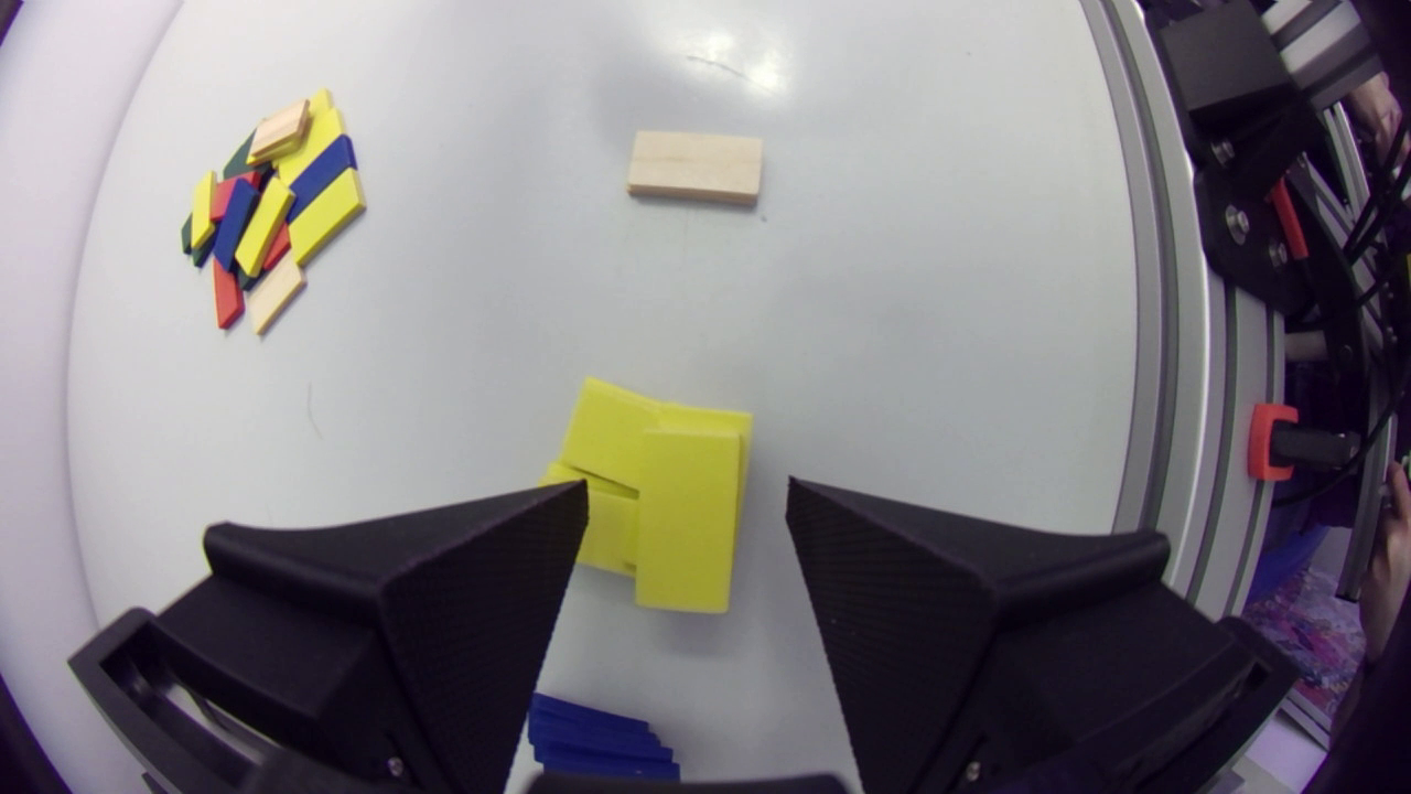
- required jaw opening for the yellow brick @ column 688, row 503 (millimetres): 22
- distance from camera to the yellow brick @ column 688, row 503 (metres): 0.107
